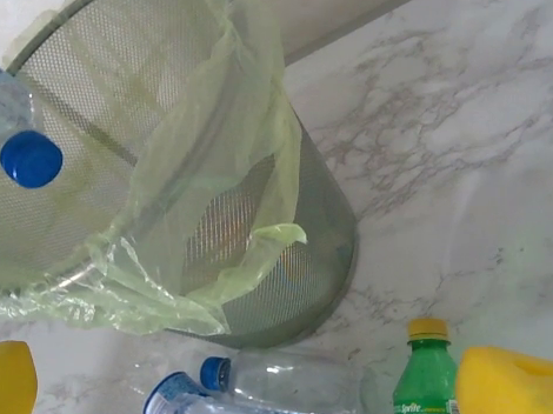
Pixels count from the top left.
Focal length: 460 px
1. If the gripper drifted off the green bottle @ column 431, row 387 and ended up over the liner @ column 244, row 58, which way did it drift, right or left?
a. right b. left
b
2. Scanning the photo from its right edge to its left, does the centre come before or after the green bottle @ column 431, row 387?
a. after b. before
a
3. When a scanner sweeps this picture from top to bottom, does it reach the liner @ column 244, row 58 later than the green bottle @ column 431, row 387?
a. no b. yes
a
